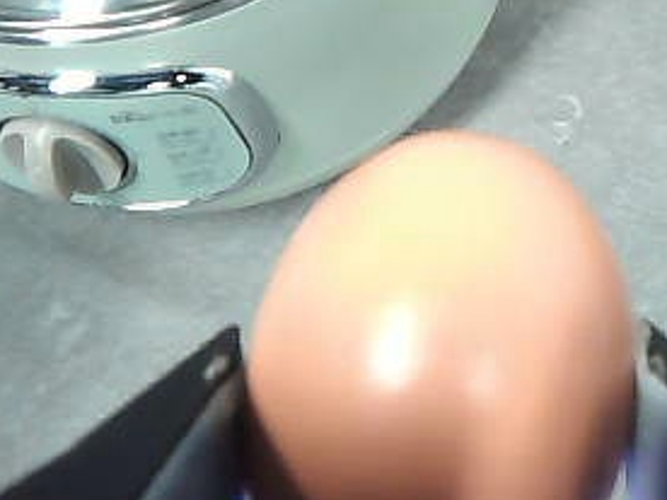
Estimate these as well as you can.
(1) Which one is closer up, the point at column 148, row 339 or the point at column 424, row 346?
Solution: point at column 424, row 346
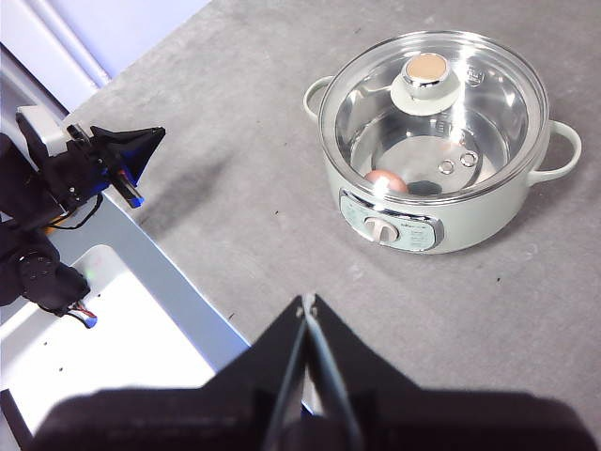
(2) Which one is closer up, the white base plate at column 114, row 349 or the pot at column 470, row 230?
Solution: pot
